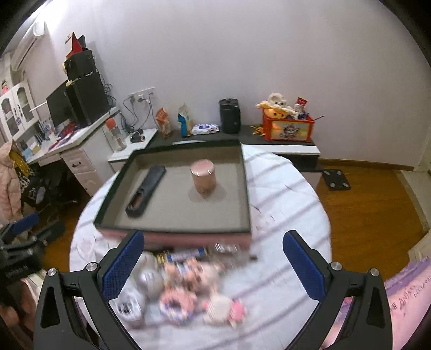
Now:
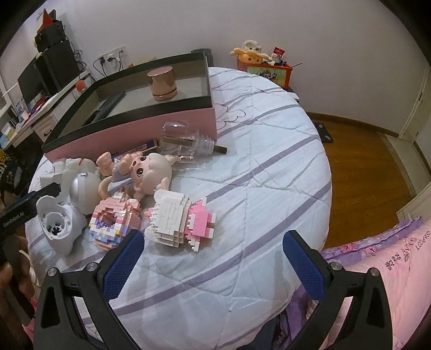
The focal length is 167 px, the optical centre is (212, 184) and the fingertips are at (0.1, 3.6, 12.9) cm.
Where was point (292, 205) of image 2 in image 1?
[294, 298]
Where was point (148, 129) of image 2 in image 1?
[200, 242]
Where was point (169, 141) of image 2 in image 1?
[217, 253]
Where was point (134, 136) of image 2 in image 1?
[188, 242]
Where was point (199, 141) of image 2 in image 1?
[239, 256]
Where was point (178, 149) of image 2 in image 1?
[223, 258]
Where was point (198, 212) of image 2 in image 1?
[237, 307]
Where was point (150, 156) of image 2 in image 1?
[205, 269]
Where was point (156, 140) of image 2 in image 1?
[206, 247]
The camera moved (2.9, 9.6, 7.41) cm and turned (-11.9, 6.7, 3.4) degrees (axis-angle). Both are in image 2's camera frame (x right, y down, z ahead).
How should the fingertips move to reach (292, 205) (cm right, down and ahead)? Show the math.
Same point in image 1: (294, 298)
Lens distortion: too large to triangulate
Depth by eye ≈ 13.9 cm
Right of the camera ≈ 7.4 cm
Down from the camera ≈ 1.9 cm
Offset = (right, down, depth) - fingertips = (7.4, 1.9, 13.9) - (0.1, 3.6, 12.9) = (7.3, -1.7, 1.0) cm
Between the fingers? no
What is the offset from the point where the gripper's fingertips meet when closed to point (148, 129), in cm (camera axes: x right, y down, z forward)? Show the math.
Same point in image 1: (200, 242)
Lens distortion: too large to triangulate
Depth by eye ≈ 16.7 cm
Right of the camera ≈ -7.0 cm
Down from the camera ≈ -6.1 cm
Offset = (right, down, depth) - fingertips = (-7.0, -6.1, 16.7) - (0.1, 3.6, 12.9) = (-7.1, -9.7, 3.8) cm
Between the fingers? no
